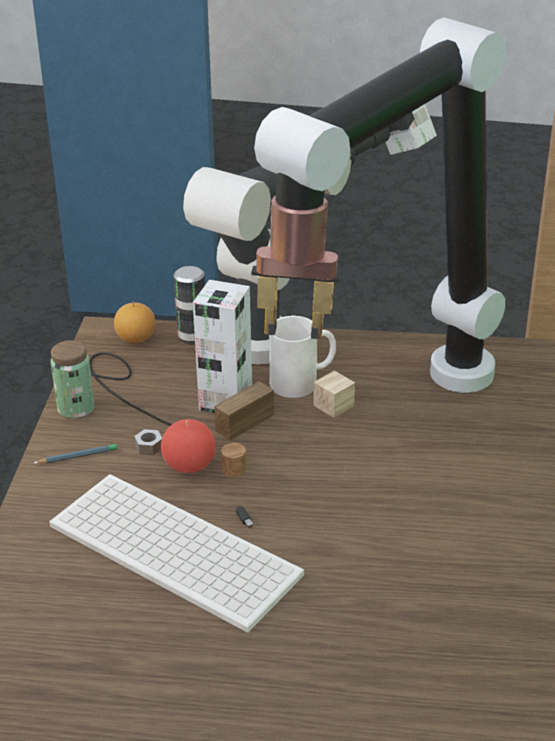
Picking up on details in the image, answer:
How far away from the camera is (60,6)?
339.2 centimetres

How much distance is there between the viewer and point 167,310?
393.3cm

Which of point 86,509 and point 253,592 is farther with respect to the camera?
point 86,509

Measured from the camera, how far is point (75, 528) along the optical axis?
173.8 cm

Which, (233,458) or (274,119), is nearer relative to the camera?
(274,119)

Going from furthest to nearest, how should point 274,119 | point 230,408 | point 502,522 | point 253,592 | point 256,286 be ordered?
point 256,286, point 230,408, point 502,522, point 253,592, point 274,119

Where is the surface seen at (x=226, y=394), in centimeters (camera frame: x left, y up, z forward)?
(8.2, -3.9, 195.4)

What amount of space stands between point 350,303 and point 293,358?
2052mm

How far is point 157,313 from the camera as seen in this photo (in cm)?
394.4

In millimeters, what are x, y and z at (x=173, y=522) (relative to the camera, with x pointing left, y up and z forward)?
(150, -219, 1742)

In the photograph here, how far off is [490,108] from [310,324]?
11.369ft

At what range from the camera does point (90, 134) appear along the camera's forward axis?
360.6 centimetres

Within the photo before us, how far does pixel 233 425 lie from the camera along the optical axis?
191.4cm

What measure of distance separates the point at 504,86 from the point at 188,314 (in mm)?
3401

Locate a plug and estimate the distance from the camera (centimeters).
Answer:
(243,517), 175.7 centimeters

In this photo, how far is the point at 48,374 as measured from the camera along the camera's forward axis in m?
3.68

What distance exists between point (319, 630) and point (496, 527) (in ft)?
1.07

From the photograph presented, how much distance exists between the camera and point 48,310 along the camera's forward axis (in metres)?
3.98

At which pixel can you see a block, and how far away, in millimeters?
(244, 410), 1918 millimeters
